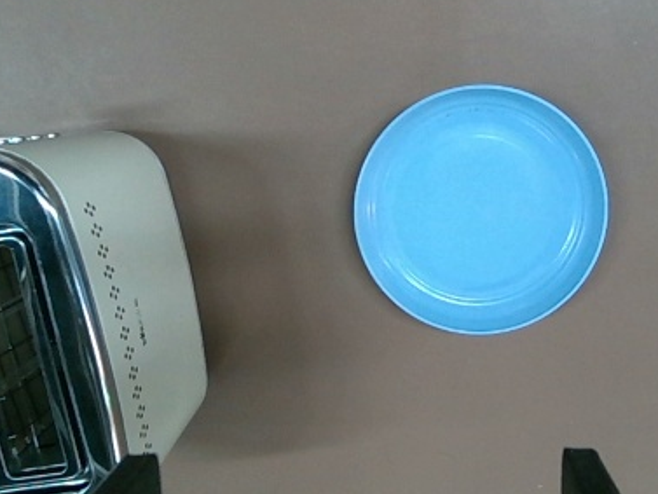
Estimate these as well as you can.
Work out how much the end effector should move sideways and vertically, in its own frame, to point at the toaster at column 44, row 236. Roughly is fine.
19 centimeters to the left / 3 centimeters up.

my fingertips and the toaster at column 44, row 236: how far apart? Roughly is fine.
28 centimeters.

